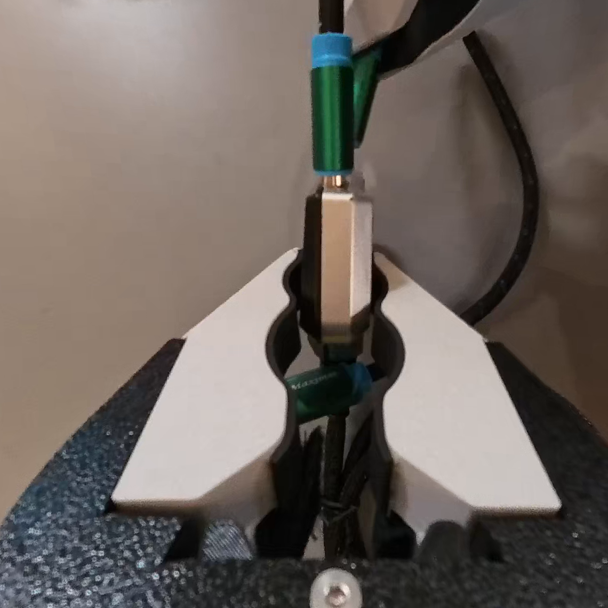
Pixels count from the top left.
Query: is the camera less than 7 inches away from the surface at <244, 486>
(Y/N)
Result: Y.
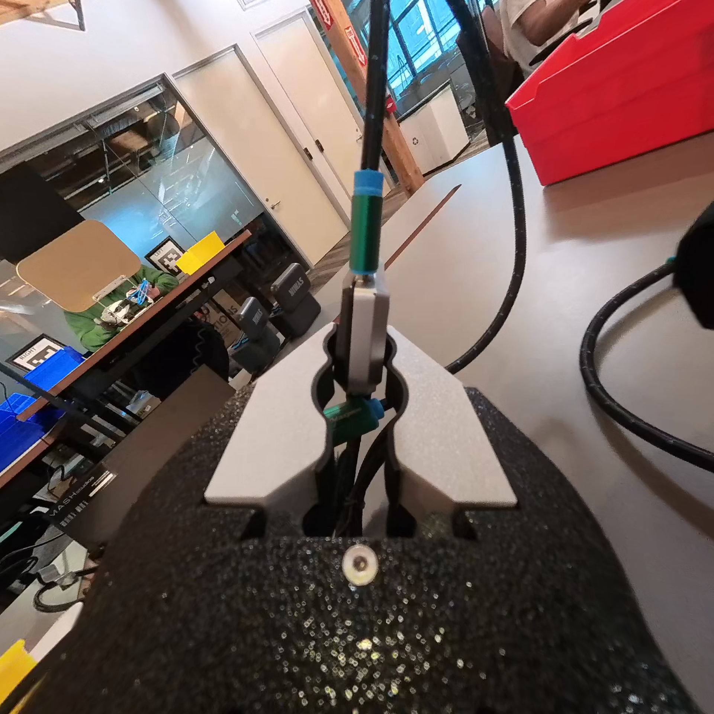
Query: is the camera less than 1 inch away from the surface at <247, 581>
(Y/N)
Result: N.
